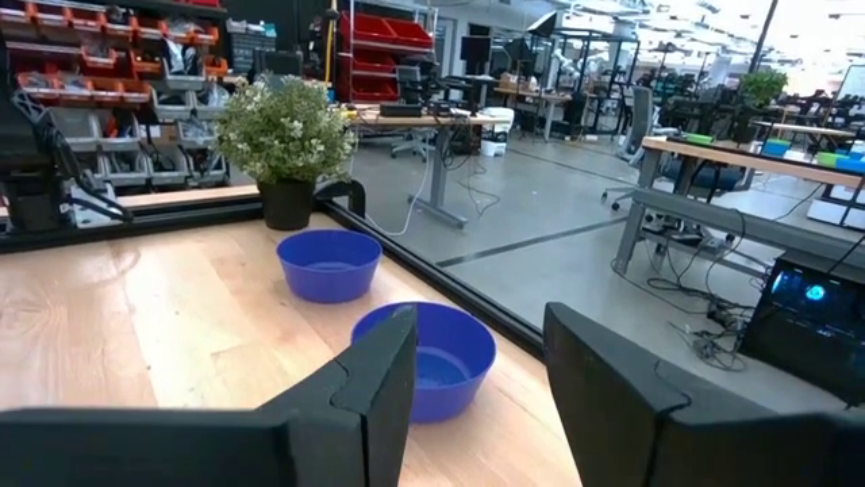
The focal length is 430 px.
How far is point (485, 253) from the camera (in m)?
2.820
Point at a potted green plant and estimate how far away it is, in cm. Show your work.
Location: (287, 141)
Endpoints: (246, 172), (339, 114)
Size in the image = √((339 − 246)² + (172 − 114)²) = 110 px
True size ≈ 14.9 cm
Depth = focal length × true size / size in the image = 430 × 14.9 / 110 = 58.2 cm
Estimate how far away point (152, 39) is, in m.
1.924
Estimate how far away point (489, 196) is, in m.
3.992
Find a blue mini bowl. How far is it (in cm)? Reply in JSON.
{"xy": [329, 257], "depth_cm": 56.0}
